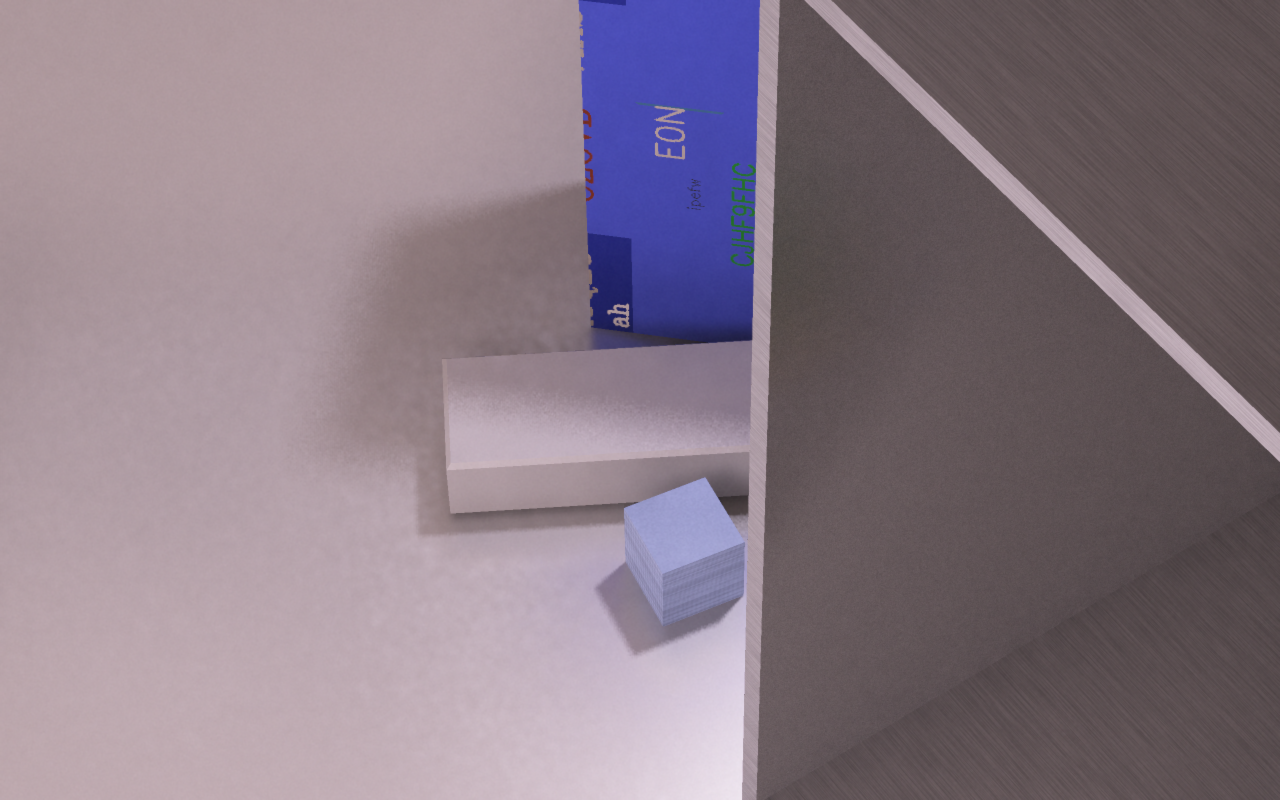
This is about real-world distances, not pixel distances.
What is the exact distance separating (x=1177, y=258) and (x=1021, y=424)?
23.3 cm

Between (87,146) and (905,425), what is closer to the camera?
(905,425)

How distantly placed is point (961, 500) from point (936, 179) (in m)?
0.13

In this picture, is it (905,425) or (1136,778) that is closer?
(905,425)

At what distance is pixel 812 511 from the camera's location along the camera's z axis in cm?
76.3

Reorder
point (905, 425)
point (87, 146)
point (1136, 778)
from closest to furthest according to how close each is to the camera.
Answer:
point (905, 425) < point (1136, 778) < point (87, 146)

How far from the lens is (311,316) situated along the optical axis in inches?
38.05

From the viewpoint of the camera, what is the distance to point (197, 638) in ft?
2.93

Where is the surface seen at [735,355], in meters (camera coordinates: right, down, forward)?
(0.027, -0.013, 0.925)

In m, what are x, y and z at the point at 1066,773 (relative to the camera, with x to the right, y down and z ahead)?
(0.113, 0.099, 0.854)

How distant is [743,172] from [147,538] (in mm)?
198

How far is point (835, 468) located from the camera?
756mm

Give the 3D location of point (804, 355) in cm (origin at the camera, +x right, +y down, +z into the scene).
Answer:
(3.6, -1.0, 71.5)

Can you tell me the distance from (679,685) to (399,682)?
7.7cm

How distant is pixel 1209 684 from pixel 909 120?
256mm

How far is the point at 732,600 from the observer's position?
898mm

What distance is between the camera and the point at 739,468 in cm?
91.0

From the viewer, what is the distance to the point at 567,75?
1.03 metres

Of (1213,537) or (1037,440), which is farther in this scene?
(1213,537)

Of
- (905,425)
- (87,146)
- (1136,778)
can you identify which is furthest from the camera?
(87,146)

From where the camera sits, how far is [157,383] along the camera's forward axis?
0.95m

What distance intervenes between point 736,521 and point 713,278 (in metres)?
0.07

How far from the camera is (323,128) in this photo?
101.6 centimetres
